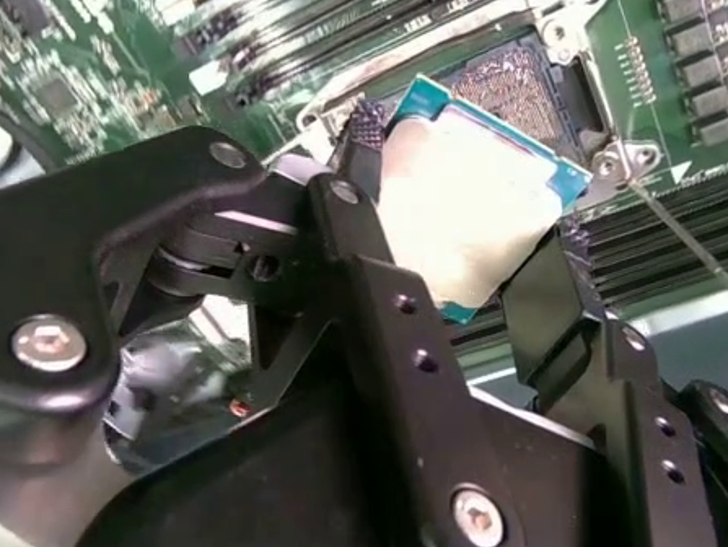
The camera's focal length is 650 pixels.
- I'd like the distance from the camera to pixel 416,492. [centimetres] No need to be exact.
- 6 centimetres.
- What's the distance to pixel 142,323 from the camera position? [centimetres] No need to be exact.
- 10 centimetres.
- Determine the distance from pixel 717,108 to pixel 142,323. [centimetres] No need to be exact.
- 17 centimetres.
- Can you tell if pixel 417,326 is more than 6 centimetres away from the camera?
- Yes.
